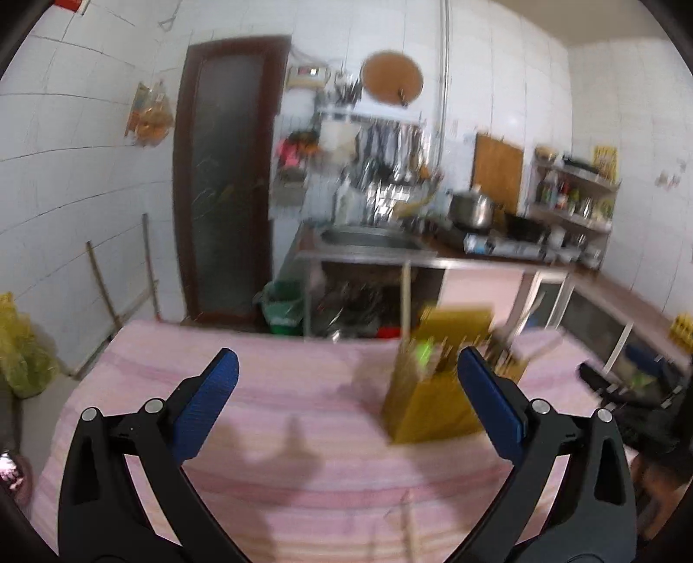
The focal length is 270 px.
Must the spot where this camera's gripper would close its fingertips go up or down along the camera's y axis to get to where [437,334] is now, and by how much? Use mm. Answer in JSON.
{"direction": "down", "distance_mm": 37}

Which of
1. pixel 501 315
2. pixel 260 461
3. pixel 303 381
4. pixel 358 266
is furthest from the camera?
pixel 501 315

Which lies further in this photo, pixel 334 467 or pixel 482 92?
pixel 482 92

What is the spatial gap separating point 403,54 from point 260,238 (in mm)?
1412

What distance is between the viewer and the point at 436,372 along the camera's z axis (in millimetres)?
334

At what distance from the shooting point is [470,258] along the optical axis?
3.592 feet

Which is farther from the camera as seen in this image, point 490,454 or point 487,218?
point 487,218

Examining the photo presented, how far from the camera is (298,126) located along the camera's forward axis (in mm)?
1275

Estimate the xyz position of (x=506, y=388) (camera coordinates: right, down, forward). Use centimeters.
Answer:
(5.5, 3.8, 7.4)

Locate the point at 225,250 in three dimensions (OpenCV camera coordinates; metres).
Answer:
(-0.744, -0.158, 1.533)

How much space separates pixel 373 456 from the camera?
0.273m

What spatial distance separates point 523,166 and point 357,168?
1239 mm

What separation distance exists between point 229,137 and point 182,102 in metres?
0.426

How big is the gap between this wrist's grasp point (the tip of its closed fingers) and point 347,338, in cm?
122.0

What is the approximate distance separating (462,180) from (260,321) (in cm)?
160.0

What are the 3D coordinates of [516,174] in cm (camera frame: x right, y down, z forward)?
(118.6, -71.0, 148.5)

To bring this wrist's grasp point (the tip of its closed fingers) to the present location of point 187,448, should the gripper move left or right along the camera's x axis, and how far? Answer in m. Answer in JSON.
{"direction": "left", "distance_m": 0.049}

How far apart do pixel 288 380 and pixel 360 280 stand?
0.789 m

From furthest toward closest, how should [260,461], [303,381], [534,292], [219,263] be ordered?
[219,263] → [534,292] → [303,381] → [260,461]

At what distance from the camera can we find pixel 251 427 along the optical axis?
0.289 metres

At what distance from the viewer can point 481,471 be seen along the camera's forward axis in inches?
9.39

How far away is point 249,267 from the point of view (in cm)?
158.7

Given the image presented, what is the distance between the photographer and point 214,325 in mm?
1679

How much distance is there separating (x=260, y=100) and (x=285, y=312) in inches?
46.21

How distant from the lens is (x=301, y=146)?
1.268m

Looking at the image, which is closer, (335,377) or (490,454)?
(490,454)

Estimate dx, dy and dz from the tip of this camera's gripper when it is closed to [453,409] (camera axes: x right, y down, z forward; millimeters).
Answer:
(125, 119, 134)
